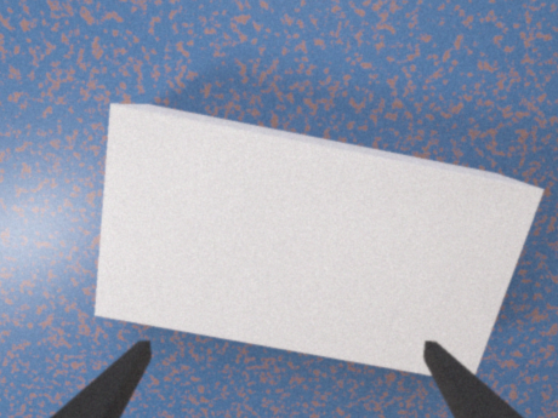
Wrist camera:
### How far away from the viewer does the box located at (303, 240) sit (mm)? Digits only.
191

### How far away from the viewer does the surface at (303, 288) sit (mm)? Digits only.
198

### How far away from the viewer does the surface at (447, 181) sit (mm)? Digits only.
181

### How far away from the viewer does the surface at (58, 200) sit (mm)? Digits only.
240

### How far away from the viewer does the surface at (383, 413) sit (mm)? Digits only.
272

### How far away from the viewer does the surface at (340, 331) sit (mm)? Digits only.
203

### If I'm looking through this camera, how far away is the surface at (391, 97) (mm)? Digits only.
217

